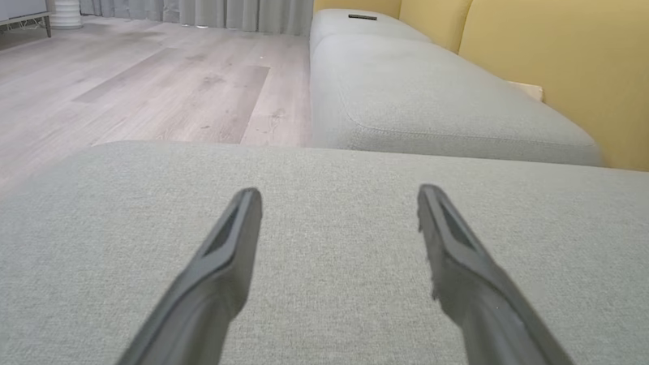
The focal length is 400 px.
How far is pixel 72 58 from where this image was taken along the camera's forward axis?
218.4cm

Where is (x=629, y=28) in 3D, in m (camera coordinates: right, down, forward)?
(0.641, -0.323, 0.780)

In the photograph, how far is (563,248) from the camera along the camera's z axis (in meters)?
0.34

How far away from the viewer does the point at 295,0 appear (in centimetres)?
358.4

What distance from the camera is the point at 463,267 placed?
7.6 cm

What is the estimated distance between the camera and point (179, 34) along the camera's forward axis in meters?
3.16

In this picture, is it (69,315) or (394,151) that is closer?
(69,315)

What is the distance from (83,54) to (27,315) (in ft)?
8.18

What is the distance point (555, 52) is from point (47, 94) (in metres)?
1.88

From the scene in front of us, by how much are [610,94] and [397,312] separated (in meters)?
0.84

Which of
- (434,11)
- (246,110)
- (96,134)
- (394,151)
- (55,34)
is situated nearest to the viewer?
(394,151)

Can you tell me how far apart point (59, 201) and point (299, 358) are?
284 millimetres

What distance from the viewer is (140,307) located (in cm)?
26.4

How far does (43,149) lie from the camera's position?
1227 mm

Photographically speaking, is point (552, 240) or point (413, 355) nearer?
point (413, 355)

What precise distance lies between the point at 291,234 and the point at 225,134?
119.2 centimetres

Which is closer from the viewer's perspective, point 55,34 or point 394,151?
point 394,151

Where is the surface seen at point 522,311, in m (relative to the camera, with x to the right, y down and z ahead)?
(0.033, 0.022, 0.066)

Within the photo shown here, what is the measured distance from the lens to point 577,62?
930mm

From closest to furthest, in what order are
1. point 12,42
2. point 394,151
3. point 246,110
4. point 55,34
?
point 394,151 → point 246,110 → point 12,42 → point 55,34

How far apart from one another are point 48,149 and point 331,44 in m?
1.00

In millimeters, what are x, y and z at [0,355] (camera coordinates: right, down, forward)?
(-187, 100, 230)

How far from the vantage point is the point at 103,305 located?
10.40 inches
